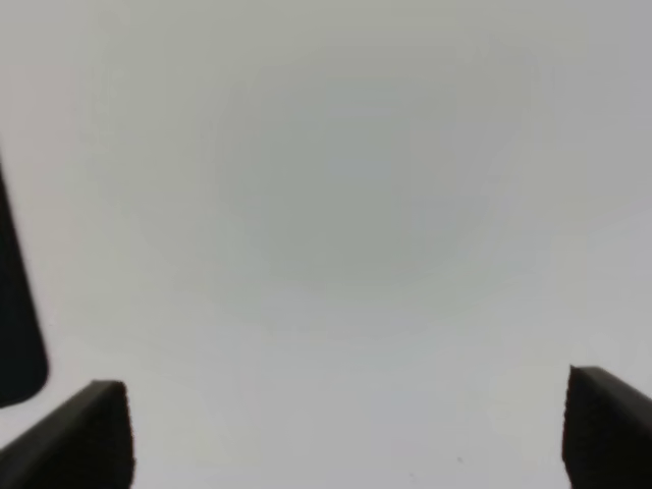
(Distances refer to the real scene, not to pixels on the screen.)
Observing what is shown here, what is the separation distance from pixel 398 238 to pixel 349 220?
23mm

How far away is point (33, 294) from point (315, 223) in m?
0.130

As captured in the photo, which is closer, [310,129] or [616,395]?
[616,395]

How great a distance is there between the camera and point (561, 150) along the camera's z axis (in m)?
0.263

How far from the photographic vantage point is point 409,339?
0.907 ft

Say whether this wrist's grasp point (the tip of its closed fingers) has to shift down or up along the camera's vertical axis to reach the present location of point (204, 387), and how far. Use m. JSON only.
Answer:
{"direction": "down", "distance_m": 0.035}

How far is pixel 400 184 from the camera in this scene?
10.52 inches

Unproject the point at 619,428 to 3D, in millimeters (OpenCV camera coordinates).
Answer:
(46, 29, 99)

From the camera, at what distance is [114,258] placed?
27.5 centimetres

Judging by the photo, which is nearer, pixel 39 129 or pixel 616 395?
pixel 616 395

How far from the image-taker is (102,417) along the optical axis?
0.105m

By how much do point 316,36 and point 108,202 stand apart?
0.114 metres

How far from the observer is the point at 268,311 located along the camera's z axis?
277 millimetres

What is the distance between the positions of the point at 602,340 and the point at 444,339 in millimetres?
68

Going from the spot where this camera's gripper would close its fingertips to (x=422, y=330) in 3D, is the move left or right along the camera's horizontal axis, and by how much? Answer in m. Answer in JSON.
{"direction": "right", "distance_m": 0.039}

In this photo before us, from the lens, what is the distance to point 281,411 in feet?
0.928

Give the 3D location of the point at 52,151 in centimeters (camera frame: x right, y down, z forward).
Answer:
(-11.9, -4.1, 27.0)

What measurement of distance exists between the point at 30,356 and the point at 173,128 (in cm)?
12.3

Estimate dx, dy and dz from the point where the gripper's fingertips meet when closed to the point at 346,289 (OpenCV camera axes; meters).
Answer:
(0.006, -0.010, 0.154)

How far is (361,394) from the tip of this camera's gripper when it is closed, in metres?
0.165

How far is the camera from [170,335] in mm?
280

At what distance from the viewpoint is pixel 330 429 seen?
0.283 metres

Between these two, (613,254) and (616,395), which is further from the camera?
(613,254)

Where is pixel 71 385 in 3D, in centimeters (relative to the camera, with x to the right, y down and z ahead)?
(-11.7, 6.4, 28.5)

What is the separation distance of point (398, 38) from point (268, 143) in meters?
0.070
